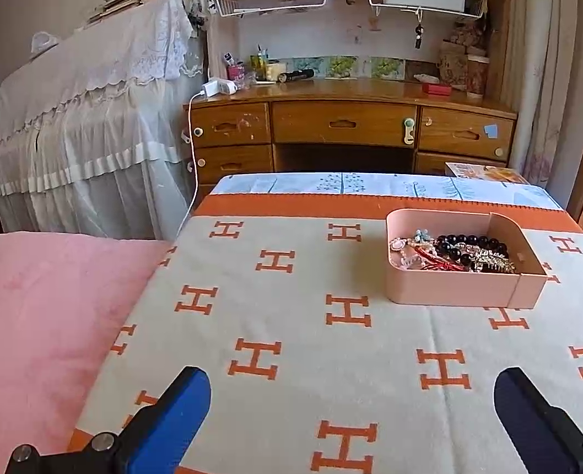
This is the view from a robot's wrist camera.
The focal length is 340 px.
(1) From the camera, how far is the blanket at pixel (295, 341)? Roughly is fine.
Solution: around 0.32m
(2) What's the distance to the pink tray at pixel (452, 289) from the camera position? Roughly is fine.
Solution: around 0.32m
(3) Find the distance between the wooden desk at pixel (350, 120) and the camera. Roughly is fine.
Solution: around 1.08m
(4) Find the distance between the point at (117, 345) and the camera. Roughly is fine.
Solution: around 0.33m
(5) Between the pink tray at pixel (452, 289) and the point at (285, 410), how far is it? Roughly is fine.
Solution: around 0.21m
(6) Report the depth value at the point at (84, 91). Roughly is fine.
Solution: around 1.22m
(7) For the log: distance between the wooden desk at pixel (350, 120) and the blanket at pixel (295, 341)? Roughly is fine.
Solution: around 0.93m
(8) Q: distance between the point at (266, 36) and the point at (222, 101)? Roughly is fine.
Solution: around 0.58m
